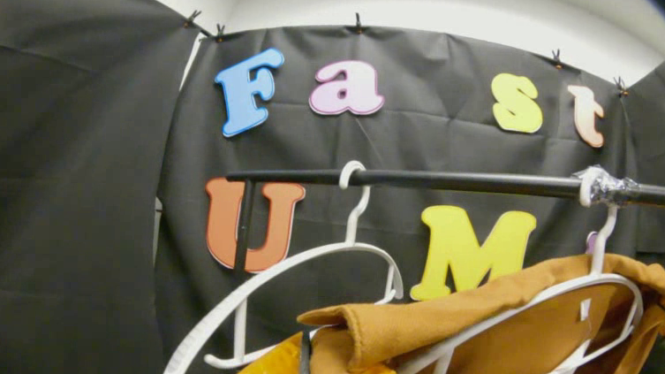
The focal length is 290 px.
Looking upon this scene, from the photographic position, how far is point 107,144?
58.9cm

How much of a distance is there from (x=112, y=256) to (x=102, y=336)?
0.915 ft

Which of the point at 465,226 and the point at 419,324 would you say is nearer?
the point at 419,324

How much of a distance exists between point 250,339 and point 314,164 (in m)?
0.580

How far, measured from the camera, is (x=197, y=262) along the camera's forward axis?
75.0 centimetres

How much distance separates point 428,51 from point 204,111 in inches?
29.08

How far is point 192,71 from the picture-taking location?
836 mm

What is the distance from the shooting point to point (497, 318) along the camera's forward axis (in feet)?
0.392

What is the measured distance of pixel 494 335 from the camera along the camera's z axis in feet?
0.451

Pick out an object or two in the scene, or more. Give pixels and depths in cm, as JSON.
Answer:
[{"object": "brown garment", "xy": [530, 337], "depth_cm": 13.1}, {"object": "black rail", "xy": [459, 182], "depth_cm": 20.6}]

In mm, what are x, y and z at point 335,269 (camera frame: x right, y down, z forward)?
(7, 224, 664)

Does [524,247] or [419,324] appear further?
[524,247]

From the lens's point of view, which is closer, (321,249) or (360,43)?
(321,249)

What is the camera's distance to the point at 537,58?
2.271ft

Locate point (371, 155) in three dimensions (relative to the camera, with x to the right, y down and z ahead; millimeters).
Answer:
(99, -93, 725)

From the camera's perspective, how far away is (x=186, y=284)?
0.751m

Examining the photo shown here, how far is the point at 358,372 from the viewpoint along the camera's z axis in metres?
0.089

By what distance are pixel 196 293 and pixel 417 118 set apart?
86.0 centimetres
